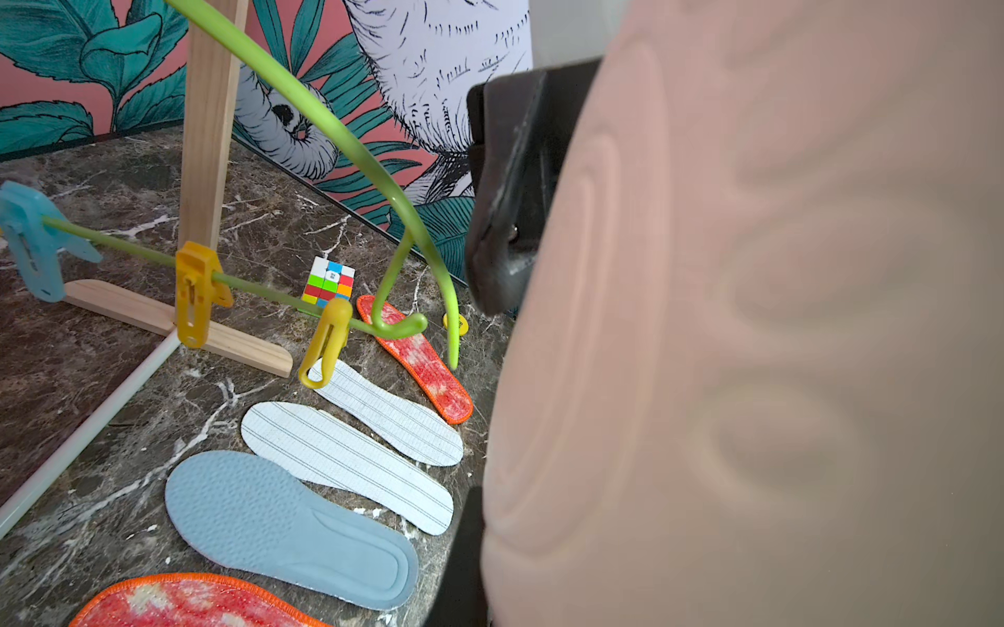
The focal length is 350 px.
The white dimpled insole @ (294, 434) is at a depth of 0.391 metres.
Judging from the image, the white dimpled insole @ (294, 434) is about 0.254 metres long.
